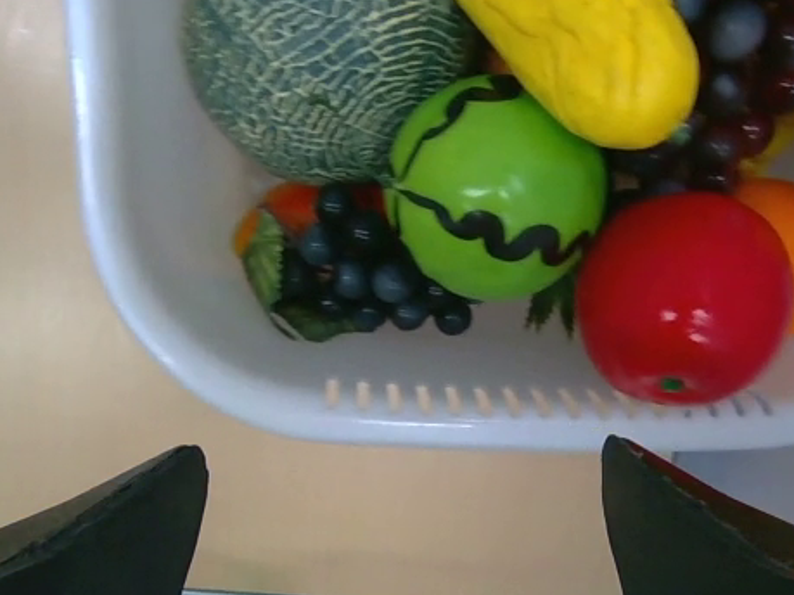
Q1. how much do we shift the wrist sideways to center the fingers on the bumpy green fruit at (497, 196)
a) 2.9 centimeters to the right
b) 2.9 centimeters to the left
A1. a

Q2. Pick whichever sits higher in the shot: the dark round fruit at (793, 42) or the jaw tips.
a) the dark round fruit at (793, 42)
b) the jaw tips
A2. a

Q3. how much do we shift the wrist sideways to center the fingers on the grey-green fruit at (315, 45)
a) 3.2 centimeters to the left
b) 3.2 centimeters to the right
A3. a

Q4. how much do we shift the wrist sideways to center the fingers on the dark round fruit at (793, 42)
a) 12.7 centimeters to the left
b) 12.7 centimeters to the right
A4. b

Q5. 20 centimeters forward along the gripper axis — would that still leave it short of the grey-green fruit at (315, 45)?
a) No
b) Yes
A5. a

